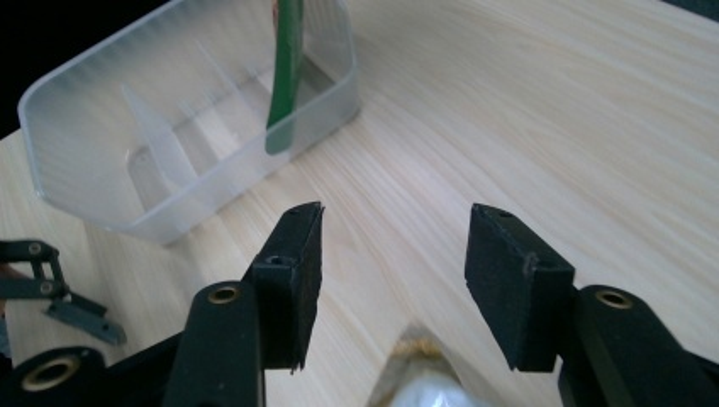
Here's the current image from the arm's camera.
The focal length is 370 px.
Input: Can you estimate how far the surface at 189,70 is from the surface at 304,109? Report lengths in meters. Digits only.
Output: 0.146
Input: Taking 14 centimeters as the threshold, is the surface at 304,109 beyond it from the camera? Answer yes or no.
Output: yes
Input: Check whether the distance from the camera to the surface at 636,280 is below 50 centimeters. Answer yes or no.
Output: yes
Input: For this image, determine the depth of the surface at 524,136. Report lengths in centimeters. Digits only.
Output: 28.7
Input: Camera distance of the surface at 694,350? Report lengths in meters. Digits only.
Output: 0.201
